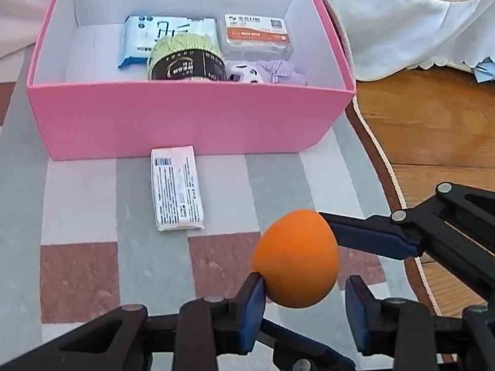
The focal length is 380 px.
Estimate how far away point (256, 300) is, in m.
0.125
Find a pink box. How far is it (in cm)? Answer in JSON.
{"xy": [179, 118], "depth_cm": 30.3}
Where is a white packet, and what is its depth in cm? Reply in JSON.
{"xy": [177, 187], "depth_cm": 31.8}
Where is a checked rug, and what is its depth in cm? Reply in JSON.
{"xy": [22, 238], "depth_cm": 25.9}
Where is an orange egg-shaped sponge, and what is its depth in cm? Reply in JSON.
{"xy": [294, 261], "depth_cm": 15.1}
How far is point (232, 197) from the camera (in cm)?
35.9
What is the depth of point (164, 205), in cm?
30.6
